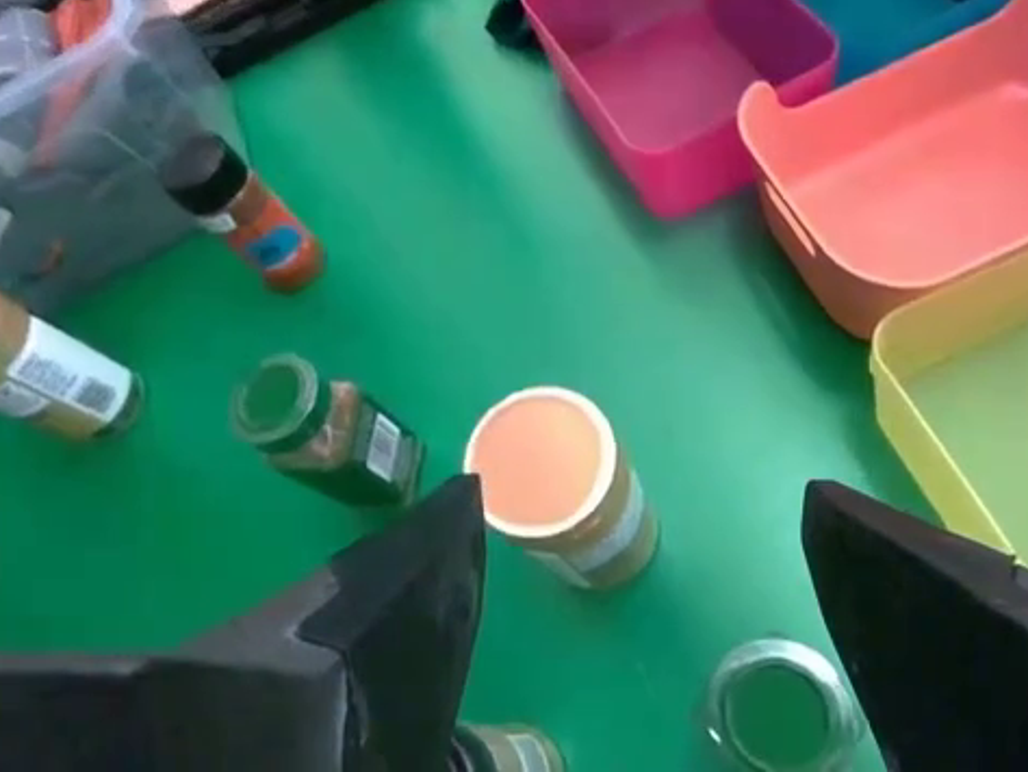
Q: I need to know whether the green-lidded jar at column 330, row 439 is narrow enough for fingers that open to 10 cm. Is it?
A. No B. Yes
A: B. Yes
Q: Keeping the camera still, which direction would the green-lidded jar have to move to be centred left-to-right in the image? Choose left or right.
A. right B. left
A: A. right
